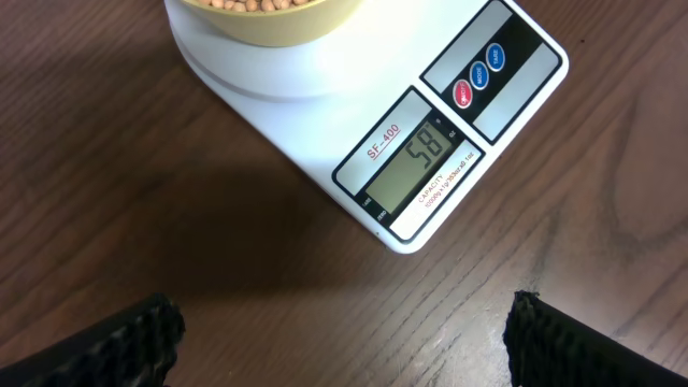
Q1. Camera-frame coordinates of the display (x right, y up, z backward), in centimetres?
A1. [4.4, 2.6, -18.8]

